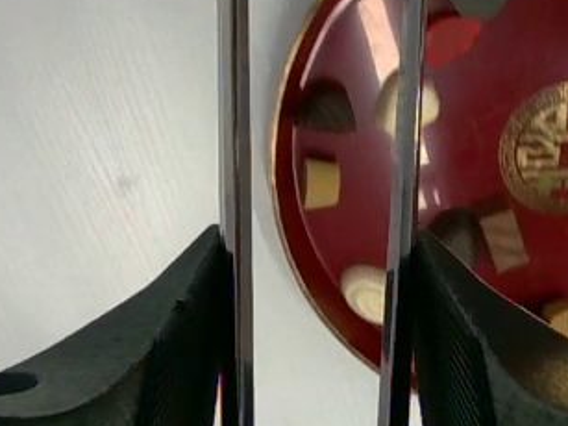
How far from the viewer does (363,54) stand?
0.341m

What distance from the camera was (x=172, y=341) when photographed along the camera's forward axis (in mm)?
93

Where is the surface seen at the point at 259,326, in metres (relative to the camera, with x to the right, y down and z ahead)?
(-0.013, 0.062, 0.410)

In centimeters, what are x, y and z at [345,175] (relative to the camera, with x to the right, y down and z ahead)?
(3.1, -2.0, 36.7)

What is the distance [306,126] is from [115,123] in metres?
0.096

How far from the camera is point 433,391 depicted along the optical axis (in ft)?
0.342

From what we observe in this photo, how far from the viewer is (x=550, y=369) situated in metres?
0.078

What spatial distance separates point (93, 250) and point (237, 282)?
0.270 metres

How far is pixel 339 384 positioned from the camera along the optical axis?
0.424 meters

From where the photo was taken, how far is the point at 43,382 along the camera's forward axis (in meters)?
0.075

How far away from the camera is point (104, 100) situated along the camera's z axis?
0.359 meters

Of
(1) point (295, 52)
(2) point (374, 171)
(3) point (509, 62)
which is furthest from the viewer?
(2) point (374, 171)

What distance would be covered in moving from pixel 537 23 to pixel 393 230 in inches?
4.78

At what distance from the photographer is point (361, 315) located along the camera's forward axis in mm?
390

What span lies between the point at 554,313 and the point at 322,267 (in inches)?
4.93

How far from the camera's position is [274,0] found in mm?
337

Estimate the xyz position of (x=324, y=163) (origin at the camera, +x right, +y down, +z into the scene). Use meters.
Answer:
(0.020, -0.024, 0.352)

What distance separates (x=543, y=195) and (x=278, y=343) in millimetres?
165

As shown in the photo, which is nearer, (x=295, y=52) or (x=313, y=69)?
(x=295, y=52)

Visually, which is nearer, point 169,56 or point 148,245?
point 169,56

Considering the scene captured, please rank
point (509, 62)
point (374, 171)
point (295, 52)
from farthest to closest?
point (374, 171), point (509, 62), point (295, 52)

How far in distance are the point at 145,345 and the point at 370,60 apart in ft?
0.904

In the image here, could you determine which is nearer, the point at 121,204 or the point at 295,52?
the point at 295,52
